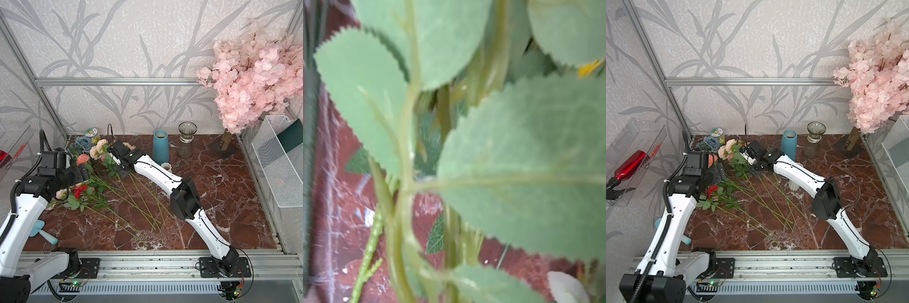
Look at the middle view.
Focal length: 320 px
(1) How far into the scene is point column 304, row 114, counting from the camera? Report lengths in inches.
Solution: 8
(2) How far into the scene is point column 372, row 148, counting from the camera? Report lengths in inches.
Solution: 3
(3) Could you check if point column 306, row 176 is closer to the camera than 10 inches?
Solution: Yes.
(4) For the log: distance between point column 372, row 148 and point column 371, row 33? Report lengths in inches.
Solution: 1
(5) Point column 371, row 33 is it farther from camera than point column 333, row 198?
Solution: No.
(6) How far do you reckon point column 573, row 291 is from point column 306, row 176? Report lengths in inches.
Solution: 7
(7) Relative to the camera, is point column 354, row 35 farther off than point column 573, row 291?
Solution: No.
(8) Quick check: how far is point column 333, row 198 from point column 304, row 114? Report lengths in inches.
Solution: 2
